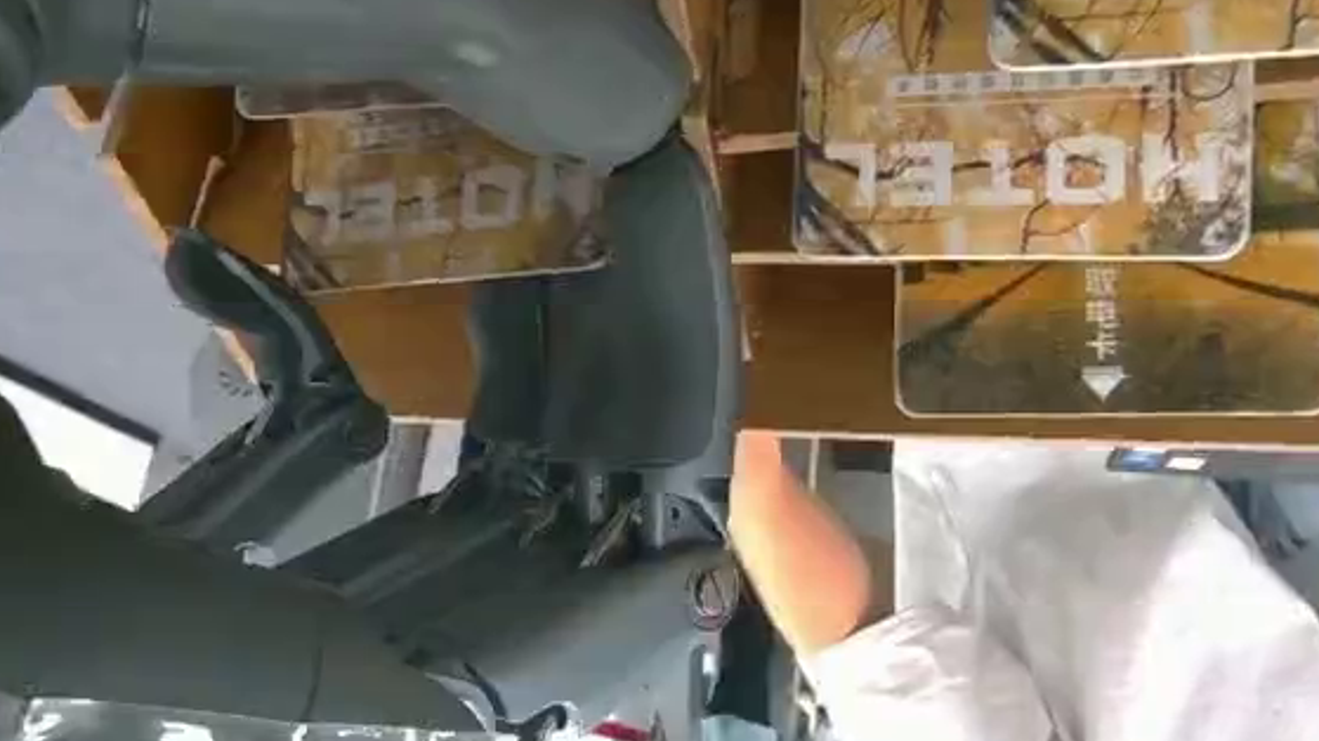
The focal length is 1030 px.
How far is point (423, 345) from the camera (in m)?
0.196
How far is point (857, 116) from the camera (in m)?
0.134
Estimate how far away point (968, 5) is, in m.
0.130
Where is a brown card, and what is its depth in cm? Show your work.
Pixel: (968, 161)
Endpoints: (803, 77), (1249, 77)
Size in the image = 1249 - 803 = 446 px
Actual size ≈ 5.4 cm
Distance from the camera = focal length * actual size / size in the image = 1030 * 5.4 / 446 = 12.5 cm
